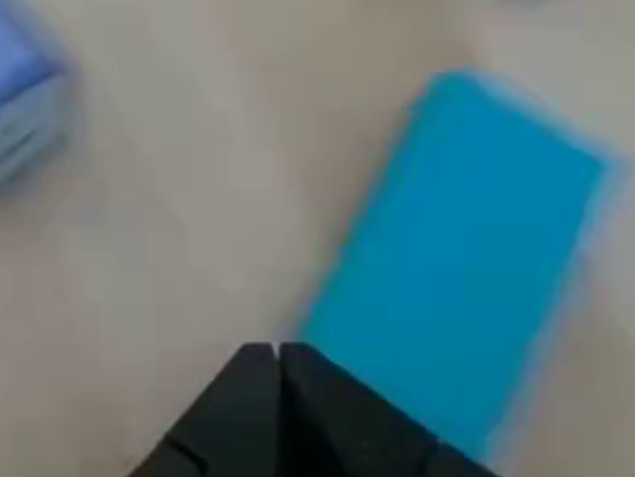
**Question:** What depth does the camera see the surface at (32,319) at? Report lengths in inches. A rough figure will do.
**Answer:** About 5 in

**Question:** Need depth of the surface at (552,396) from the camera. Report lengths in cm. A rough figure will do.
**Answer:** About 15 cm

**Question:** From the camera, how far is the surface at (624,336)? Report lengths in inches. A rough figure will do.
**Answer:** About 6 in

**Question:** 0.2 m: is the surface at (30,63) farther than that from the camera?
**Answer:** No

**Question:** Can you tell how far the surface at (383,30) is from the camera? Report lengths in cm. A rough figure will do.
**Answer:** About 16 cm

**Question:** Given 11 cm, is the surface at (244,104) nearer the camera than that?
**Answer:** No

